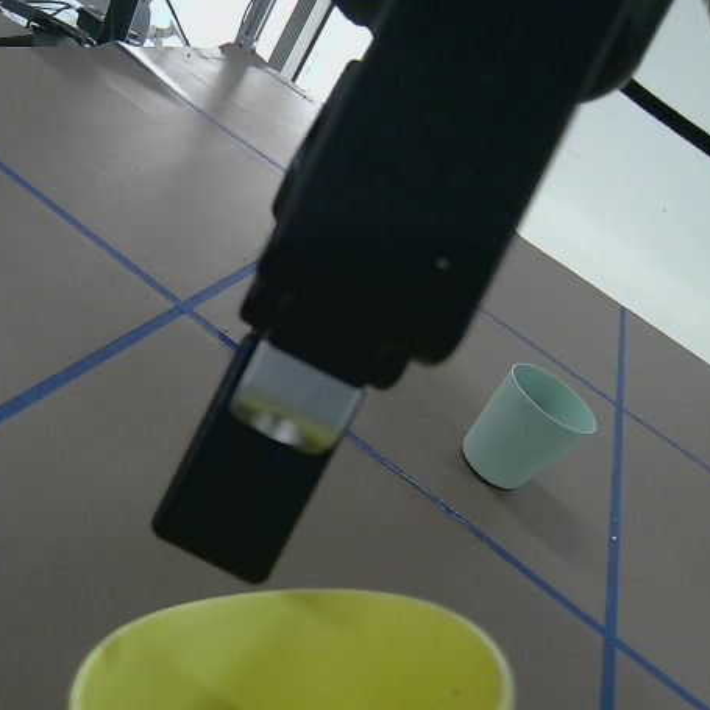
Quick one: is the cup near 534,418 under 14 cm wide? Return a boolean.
true
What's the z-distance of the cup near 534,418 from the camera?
roughly 57.0 cm
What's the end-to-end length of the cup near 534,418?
roughly 9.8 cm
